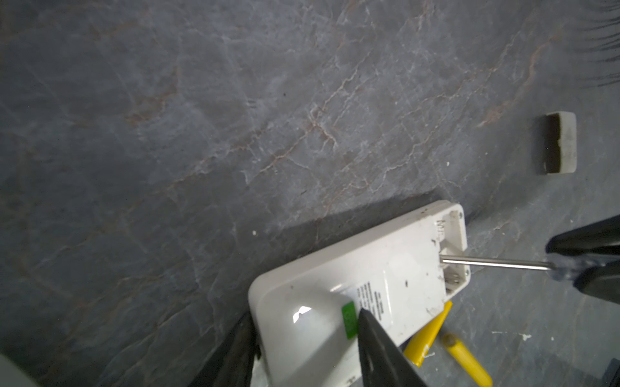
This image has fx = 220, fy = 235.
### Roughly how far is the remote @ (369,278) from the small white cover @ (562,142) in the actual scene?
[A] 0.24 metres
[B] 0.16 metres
A

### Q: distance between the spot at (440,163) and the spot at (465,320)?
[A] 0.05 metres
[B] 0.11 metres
B

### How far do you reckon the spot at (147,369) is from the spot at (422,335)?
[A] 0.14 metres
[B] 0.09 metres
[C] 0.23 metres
A

